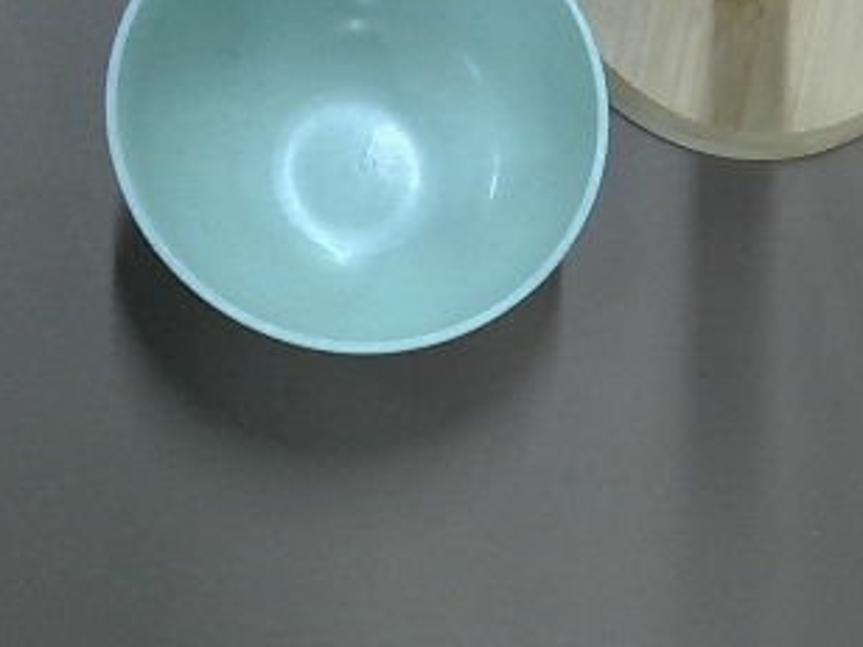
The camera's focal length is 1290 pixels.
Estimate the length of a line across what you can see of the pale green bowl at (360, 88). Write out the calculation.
Physical span ≈ 13.3 cm
Edge pixels: (107, 113), (606, 113)
Span in the image = 606 - 107 = 499 px
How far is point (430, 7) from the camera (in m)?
0.384
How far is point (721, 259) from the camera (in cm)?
41.6
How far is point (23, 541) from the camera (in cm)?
37.9
